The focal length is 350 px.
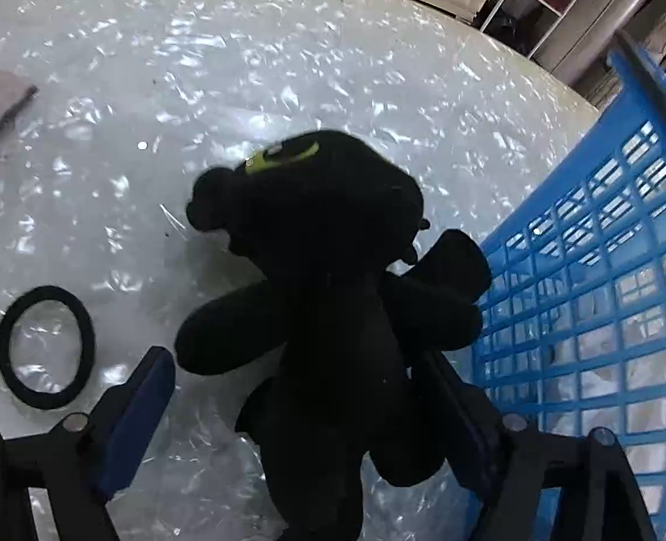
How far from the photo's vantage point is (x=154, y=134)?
0.450 ft

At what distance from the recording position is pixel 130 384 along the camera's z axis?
7.7 cm

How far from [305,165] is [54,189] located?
116mm

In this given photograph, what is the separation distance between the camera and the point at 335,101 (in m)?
0.178

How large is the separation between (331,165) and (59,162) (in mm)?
128

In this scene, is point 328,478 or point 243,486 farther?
point 243,486

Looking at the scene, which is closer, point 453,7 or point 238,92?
point 238,92

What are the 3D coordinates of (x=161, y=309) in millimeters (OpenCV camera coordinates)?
(-61, 14, 114)

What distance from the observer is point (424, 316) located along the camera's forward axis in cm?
9.8

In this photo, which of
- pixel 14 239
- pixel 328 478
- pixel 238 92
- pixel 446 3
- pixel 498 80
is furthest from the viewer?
pixel 446 3

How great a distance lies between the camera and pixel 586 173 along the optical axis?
9.4 centimetres

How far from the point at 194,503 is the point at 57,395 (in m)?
0.061

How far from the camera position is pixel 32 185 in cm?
11.0

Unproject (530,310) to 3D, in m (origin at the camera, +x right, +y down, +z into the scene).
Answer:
(0.076, 0.016, 0.119)

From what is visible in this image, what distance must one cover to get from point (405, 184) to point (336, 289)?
0.105 ft

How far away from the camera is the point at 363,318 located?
0.277 feet

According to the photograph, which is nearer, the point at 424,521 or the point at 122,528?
the point at 122,528

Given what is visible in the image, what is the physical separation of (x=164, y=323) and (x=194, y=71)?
135mm

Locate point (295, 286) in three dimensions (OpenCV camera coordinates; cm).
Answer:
(-1.0, 0.4, 9.0)

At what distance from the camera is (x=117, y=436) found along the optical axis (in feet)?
0.202

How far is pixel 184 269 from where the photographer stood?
0.122m

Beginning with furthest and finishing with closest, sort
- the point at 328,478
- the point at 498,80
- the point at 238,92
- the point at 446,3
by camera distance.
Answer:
the point at 446,3 > the point at 498,80 > the point at 238,92 > the point at 328,478

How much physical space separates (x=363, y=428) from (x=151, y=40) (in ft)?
0.737
